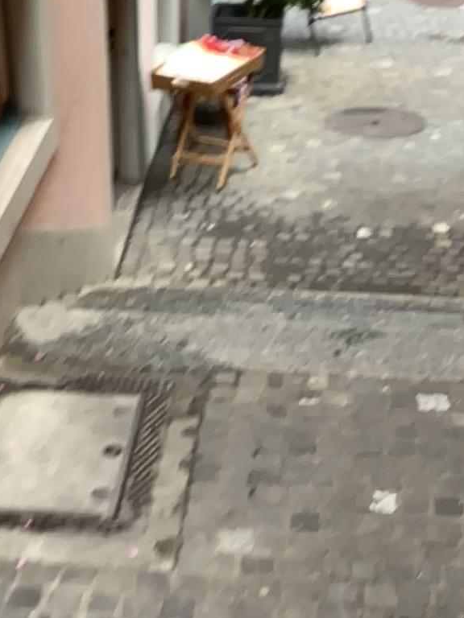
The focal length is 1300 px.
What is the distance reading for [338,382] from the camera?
14.4 feet

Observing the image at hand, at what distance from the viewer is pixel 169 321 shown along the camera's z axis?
15.6 ft

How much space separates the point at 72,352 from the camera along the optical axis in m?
4.54

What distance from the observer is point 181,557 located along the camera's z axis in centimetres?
355

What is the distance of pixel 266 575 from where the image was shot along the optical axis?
348 centimetres
